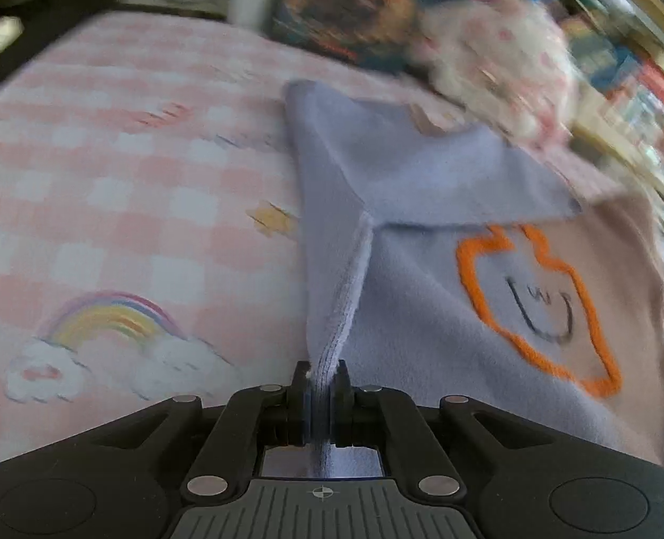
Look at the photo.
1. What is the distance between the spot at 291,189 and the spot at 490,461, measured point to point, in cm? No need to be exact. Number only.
20
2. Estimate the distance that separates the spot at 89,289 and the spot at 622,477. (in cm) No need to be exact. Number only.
20
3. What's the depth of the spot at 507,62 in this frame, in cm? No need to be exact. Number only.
39
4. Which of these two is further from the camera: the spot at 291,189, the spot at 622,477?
spot at 291,189
